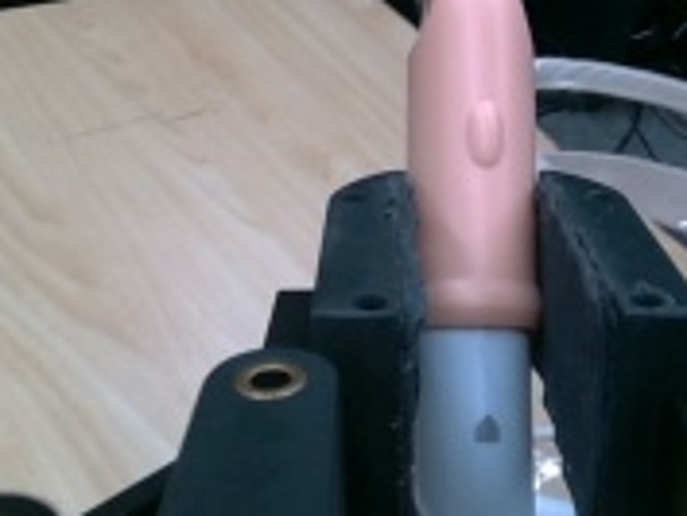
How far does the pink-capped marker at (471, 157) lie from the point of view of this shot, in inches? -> 3.9 in.
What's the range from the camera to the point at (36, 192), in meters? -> 0.484 m.
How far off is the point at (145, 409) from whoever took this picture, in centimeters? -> 40.0 cm.
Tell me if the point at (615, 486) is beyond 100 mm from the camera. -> No.
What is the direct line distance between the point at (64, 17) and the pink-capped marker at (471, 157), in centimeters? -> 58.0 cm.
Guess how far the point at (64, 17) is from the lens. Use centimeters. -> 61.2 cm.
